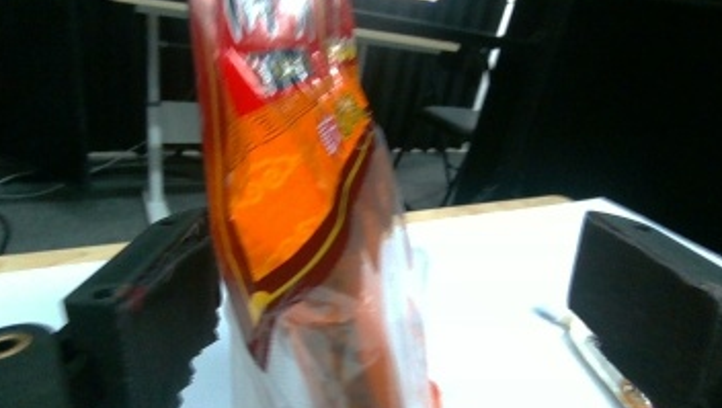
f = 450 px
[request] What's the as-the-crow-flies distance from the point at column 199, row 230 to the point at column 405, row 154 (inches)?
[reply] 105.2 inches
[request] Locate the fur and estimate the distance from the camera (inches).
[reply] No fur in this image
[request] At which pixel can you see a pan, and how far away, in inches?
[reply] Can't see any pan
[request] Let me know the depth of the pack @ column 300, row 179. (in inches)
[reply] 2.9 inches
